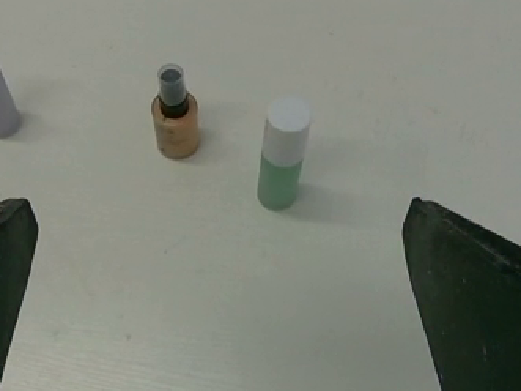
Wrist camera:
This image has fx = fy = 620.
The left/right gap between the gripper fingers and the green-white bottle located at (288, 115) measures 4.7cm right.
